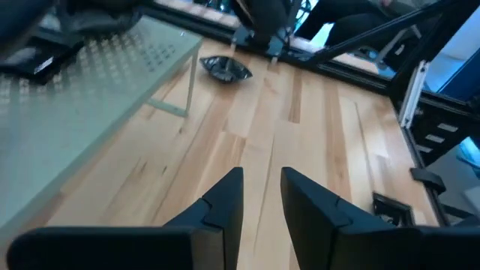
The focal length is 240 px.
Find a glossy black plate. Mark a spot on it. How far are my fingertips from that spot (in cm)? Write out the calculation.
Where the fingertips would meet: at (264, 179), depth: about 11.0 cm
Glossy black plate: at (223, 67), depth: about 49.6 cm
Forward = object depth - fingertip depth = 49.6 - 11.0 = 38.6 cm
Right of the fingertips: about -4.6 cm
Down from the fingertips: about -16.1 cm
Straight-line distance = sqrt(forward^2 + right^2 + down^2) = sqrt(38.6^2 + (-4.6)^2 + (-16.1)^2) = 42.1 cm
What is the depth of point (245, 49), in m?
0.60
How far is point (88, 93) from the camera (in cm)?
20.2
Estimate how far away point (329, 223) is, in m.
0.06
